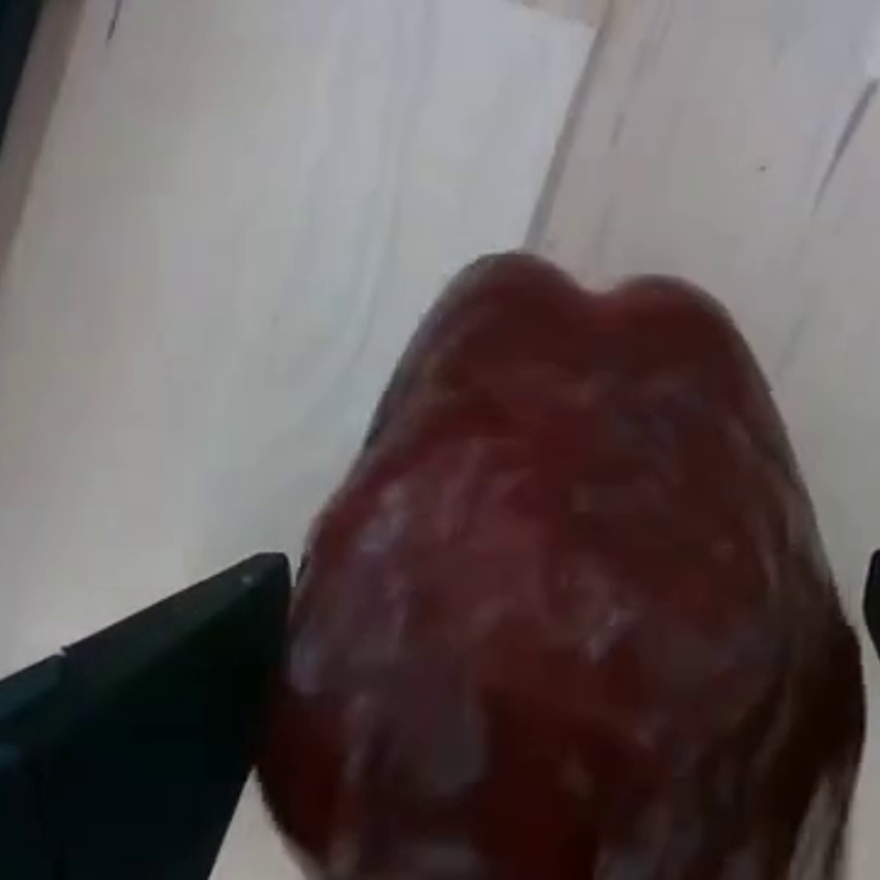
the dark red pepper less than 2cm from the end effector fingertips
no
